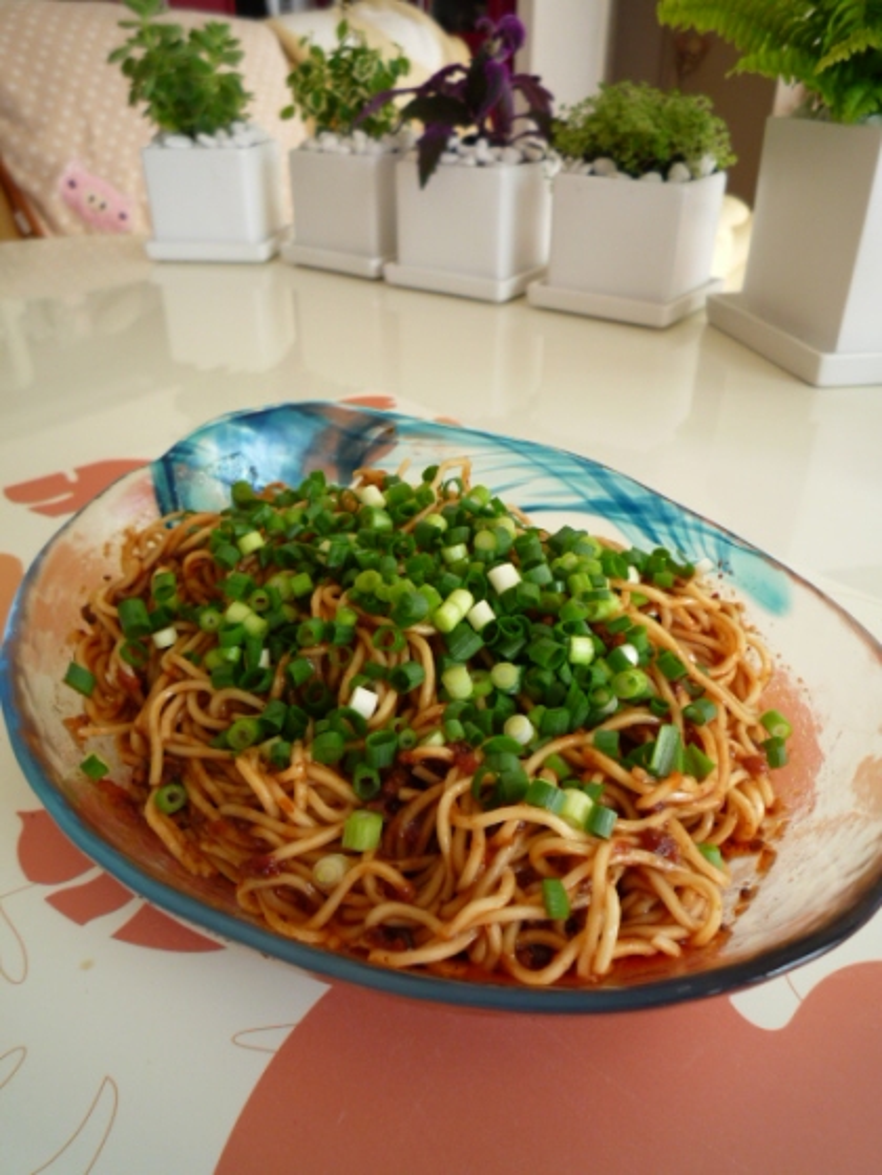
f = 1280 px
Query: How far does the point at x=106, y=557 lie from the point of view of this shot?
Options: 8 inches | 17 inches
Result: 17 inches
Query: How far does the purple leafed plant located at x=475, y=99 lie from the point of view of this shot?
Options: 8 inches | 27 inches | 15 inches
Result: 27 inches
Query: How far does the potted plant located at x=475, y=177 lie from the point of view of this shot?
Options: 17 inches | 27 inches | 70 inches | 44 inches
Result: 27 inches
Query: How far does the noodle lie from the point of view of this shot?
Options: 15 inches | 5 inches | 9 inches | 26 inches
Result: 15 inches
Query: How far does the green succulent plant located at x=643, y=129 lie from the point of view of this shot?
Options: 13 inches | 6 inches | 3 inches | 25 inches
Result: 25 inches
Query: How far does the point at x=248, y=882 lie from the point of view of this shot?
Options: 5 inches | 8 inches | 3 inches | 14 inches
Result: 14 inches
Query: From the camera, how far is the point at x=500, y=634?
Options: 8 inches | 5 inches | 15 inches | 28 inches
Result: 15 inches
